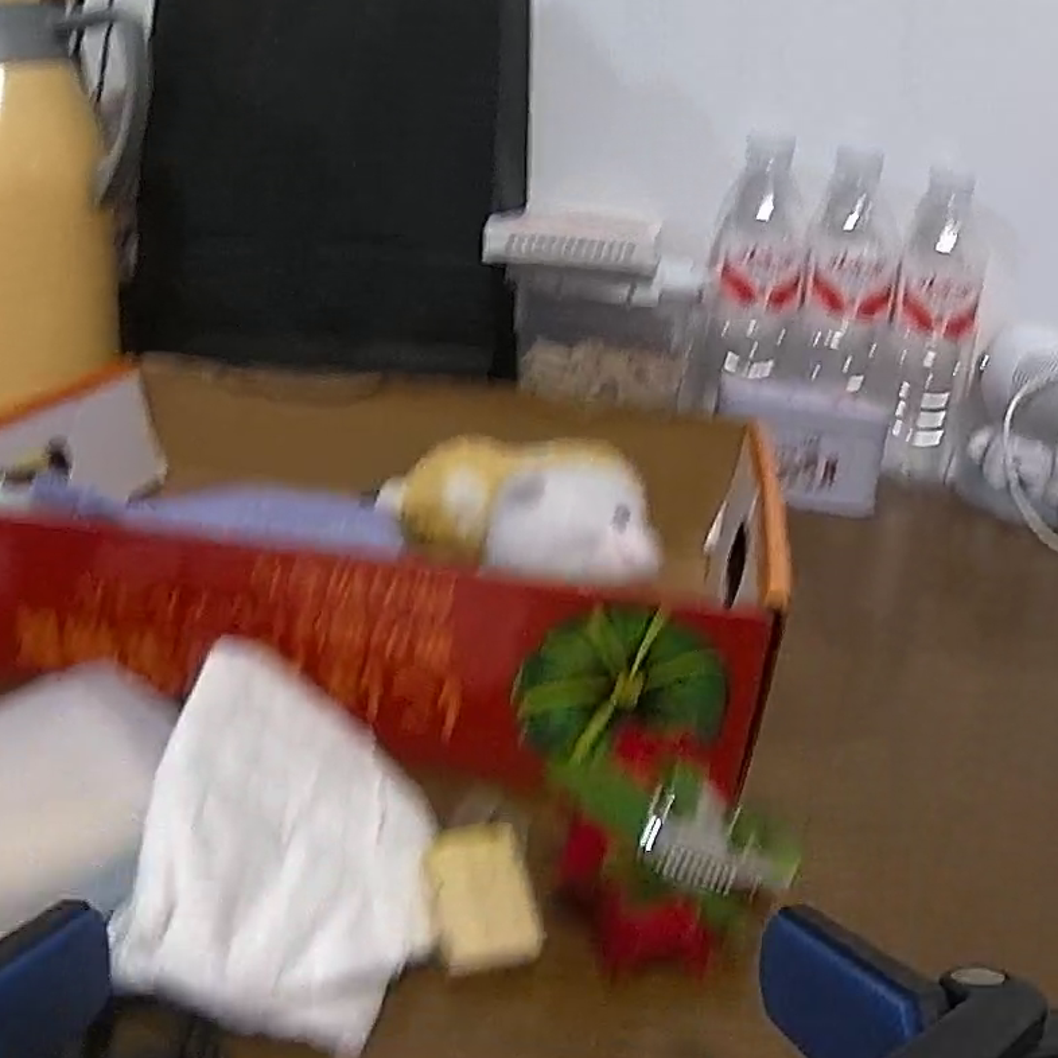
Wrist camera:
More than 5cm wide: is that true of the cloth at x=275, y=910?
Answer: yes
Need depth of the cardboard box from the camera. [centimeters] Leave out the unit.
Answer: 28.2
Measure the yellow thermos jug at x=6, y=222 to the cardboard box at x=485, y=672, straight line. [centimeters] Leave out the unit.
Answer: 42.6
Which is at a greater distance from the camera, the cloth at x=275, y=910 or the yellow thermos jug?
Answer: yellow thermos jug
